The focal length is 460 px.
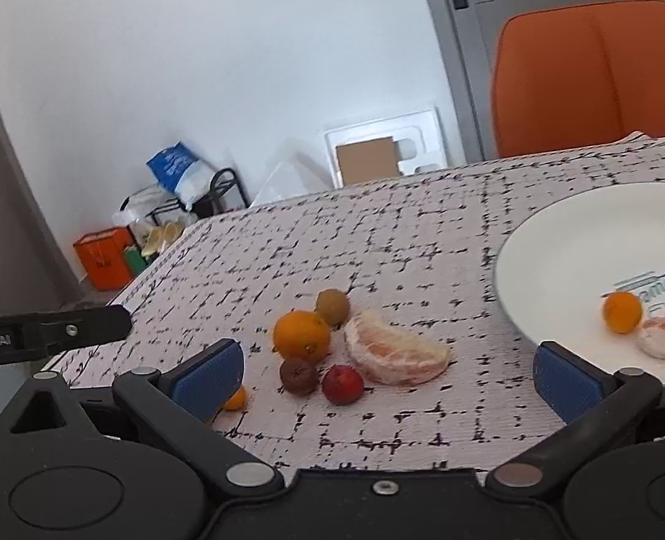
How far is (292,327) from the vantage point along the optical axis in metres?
0.31

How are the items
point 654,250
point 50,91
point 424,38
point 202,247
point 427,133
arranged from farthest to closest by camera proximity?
point 50,91
point 427,133
point 424,38
point 202,247
point 654,250

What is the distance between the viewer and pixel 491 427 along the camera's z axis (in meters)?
0.22

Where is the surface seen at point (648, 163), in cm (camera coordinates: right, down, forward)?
(31.7, -10.4, 37.2)

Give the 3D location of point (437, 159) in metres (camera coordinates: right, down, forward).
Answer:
(0.409, -0.433, 1.733)

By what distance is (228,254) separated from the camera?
53.1cm

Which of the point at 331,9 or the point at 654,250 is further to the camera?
the point at 331,9

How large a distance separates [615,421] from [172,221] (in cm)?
227.4

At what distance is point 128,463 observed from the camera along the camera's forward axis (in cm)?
6.0

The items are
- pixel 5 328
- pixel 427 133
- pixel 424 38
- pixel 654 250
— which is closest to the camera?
pixel 5 328

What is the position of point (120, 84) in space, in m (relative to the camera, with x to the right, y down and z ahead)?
(-1.091, -0.899, 1.988)

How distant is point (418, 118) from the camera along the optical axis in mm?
1680

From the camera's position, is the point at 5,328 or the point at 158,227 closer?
the point at 5,328

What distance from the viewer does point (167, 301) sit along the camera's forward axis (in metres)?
0.48

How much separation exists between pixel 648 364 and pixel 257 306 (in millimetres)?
310

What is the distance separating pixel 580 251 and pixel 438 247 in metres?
0.13

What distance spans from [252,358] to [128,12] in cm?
211.5

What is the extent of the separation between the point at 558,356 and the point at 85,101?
8.541ft

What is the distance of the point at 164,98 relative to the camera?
197.2 centimetres

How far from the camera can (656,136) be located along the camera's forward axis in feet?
2.06

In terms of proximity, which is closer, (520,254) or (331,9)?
(520,254)

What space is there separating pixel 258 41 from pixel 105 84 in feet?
3.03

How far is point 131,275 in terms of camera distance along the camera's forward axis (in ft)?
7.93
